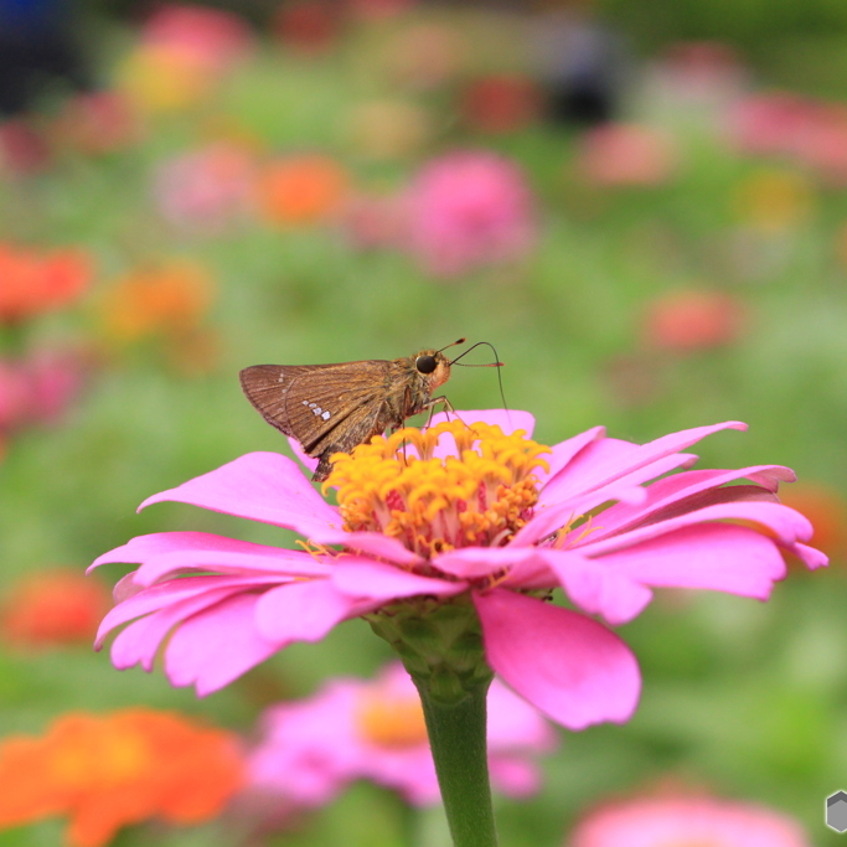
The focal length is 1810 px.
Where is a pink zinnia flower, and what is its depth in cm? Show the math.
Pixel: (459, 553)
Opposite edges: (98, 564), (810, 528)
Span in the image = √((810 − 98)² + (564 − 528)²) = 713 px
Physical span ≈ 6.3 cm
Depth = focal length × physical span ÷ span in the image = 1810 × 6.3 ÷ 713 = 16.0 cm
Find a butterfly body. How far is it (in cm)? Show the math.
Pixel: (345, 399)
Opposite edges: (258, 412), (447, 378)
Span in the image = √((447 − 258)² + (412 − 378)²) = 192 px
Physical span ≈ 2.1 cm
Depth = focal length × physical span ÷ span in the image = 1810 × 2.1 ÷ 192 = 19.8 cm
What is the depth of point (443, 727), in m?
0.162
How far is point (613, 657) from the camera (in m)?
0.149
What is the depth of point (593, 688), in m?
0.147
